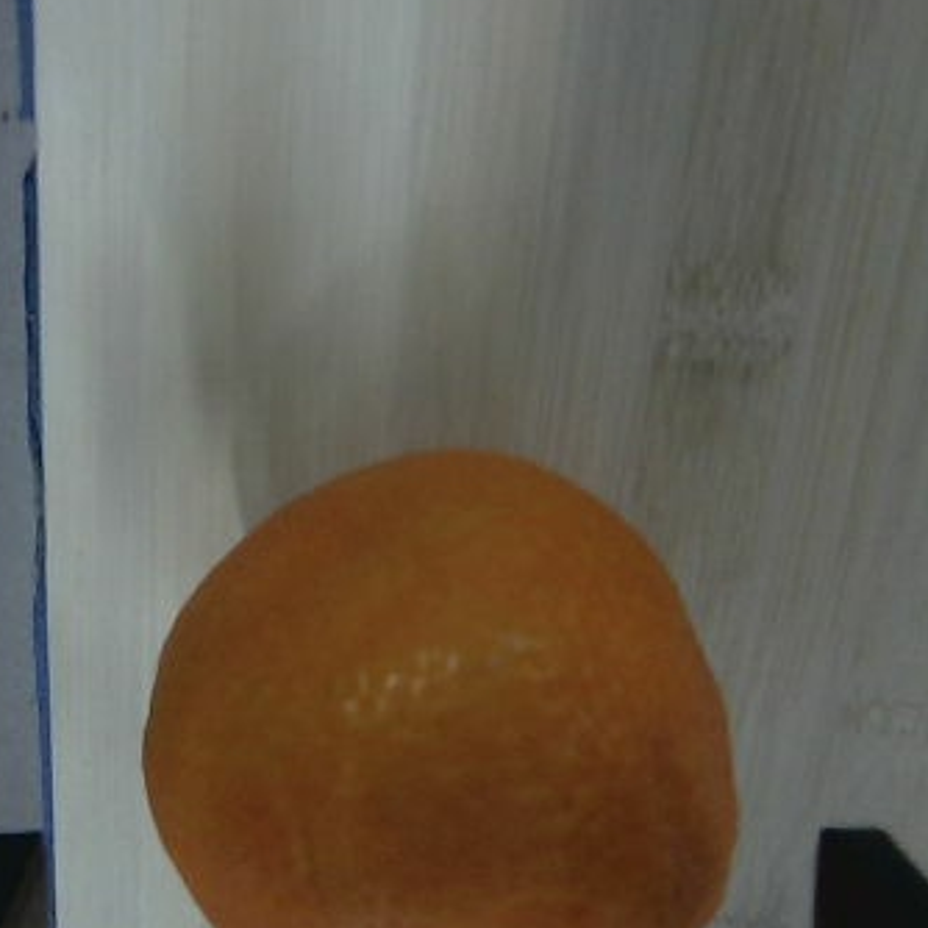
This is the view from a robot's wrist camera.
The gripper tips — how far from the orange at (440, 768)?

The fingertips are 2.7 centimetres from the orange at (440, 768).

